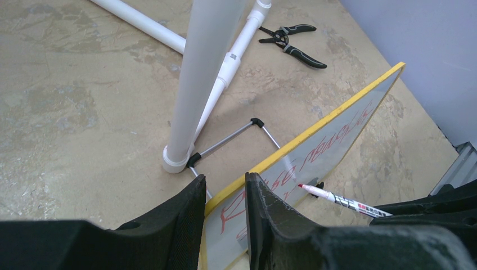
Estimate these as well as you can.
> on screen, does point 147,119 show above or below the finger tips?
above
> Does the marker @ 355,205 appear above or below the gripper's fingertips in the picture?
below
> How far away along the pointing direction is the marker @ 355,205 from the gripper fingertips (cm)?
3.5 cm
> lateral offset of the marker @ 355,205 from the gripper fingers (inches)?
right 5.1 in
